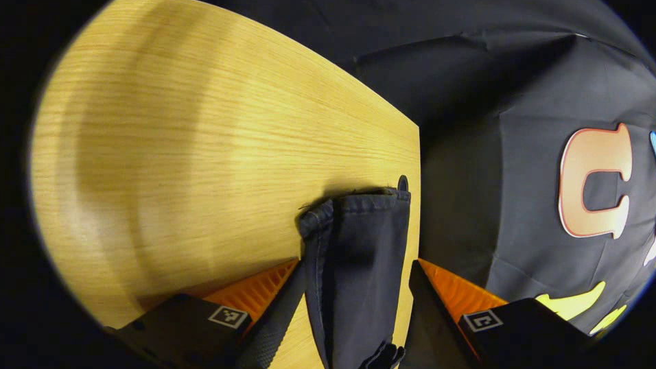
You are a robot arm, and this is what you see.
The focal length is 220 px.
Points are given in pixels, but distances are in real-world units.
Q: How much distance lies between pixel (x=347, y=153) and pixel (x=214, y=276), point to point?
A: 17.1 centimeters
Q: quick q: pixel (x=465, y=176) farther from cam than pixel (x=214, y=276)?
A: yes
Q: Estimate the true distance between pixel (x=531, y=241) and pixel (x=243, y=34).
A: 54.5 centimeters
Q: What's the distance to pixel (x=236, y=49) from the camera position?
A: 10.7 centimeters
